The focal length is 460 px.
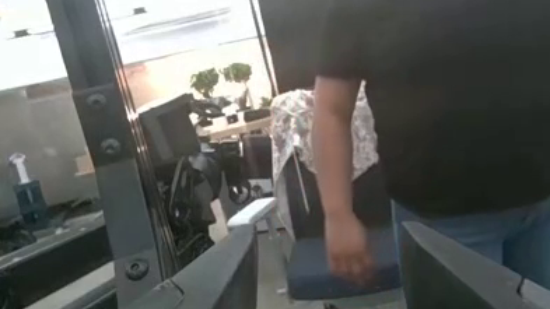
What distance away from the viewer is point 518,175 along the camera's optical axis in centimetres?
89.1

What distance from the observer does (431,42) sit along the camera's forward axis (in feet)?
2.768

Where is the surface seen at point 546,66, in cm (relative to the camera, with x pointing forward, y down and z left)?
(86.2, -17.0, -52.5)

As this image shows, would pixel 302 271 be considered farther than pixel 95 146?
Yes

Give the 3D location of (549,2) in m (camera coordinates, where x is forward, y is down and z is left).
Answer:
(0.832, -0.284, -0.511)

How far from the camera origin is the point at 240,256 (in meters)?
0.084

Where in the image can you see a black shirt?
[455,62]

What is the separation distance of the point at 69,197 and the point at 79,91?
217.92 inches

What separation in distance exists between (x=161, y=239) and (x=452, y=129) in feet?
2.563

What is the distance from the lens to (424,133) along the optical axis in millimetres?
889

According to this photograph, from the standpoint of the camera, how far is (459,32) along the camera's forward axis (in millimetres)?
831

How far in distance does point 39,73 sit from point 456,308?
5131 mm

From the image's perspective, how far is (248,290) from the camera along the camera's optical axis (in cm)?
8.9

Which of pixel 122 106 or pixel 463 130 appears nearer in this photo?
pixel 122 106

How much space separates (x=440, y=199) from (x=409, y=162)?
9.8 cm

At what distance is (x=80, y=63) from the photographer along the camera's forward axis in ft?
0.665

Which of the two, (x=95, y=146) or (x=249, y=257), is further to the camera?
(x=95, y=146)

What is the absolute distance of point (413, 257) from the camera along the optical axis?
9.5 centimetres
